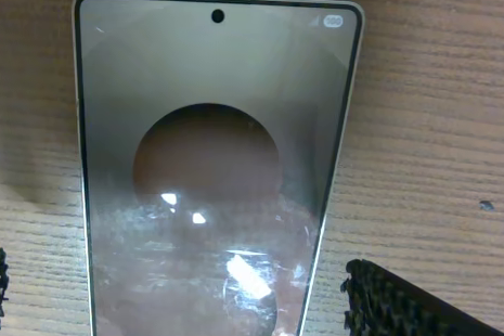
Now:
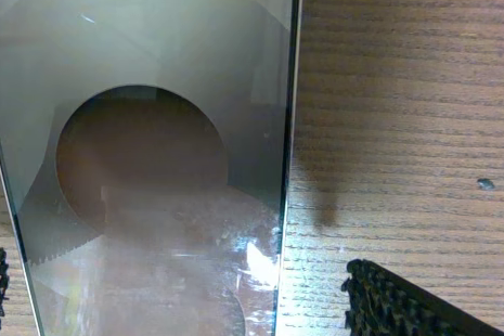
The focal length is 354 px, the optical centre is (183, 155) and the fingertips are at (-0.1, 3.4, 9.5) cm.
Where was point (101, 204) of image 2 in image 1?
[166, 203]
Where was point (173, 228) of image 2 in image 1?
[226, 227]
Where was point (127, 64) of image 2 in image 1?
[209, 85]
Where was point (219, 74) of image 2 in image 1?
[286, 100]
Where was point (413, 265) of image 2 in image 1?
[420, 271]
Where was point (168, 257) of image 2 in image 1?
[218, 252]
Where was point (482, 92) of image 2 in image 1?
[490, 129]
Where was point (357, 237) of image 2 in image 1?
[376, 245]
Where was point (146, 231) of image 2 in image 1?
[202, 228]
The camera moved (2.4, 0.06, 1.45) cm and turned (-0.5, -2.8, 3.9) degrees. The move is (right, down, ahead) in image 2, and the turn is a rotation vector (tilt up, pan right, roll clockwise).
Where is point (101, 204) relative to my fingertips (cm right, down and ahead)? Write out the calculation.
Match in image 1: (166, 203)
Lens distortion: small
Without the rotation = (166, 203) rotated by (0.5, 2.8, -3.9) degrees = (187, 200)
Disparity in x = 187 - 101 = 86 px
Pixels from centre = 187 - 183 = 4 px
Depth = (focal length * move right - pixels from centre * move ahead) / disparity = (354 * 2.4 - 4 * 1.45) / 86 = (849.6 - 5.8) / 86 = 843.8 / 86 = 9.8 cm
Right of the camera = (x - centre x) * depth / focal length = (101 - 183) * 9.8 / 354 = -2.3 cm
Down from the camera = (y - centre y) * depth / focal length = (204 - 155) * 9.8 / 354 = 1.4 cm
From the fingertips = (right, down, depth) - fingertips = (-2.3, 1.4, 9.8) - (-0.1, 3.4, 9.5) = (-2.2, -2.0, 0.3) cm
Would the fingertips close on that exact spot? maybe
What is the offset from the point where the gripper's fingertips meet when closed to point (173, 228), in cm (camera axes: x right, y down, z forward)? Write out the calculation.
Match in image 1: (226, 227)
Lens distortion: small
Without the rotation = (226, 227) rotated by (0.5, 2.8, -3.9) degrees = (248, 221)
Disparity in x = 248 - 173 = 75 px
Pixels from centre = 248 - 183 = 65 px
Depth = (focal length * move right - pixels from centre * move ahead) / disparity = (354 * 2.4 - 65 * 1.45) / 75 = (849.6 - 94.25) / 75 = 755.35 / 75 = 10.1 cm
Right of the camera = (x - centre x) * depth / focal length = (173 - 183) * 10.1 / 354 = -0.3 cm
Down from the camera = (y - centre y) * depth / focal length = (228 - 155) * 10.1 / 354 = 2.1 cm
From the fingertips = (right, down, depth) - fingertips = (-0.3, 2.1, 10.1) - (-0.1, 3.4, 9.5) = (-0.2, -1.3, 0.6) cm
Would the fingertips close on that exact spot? maybe
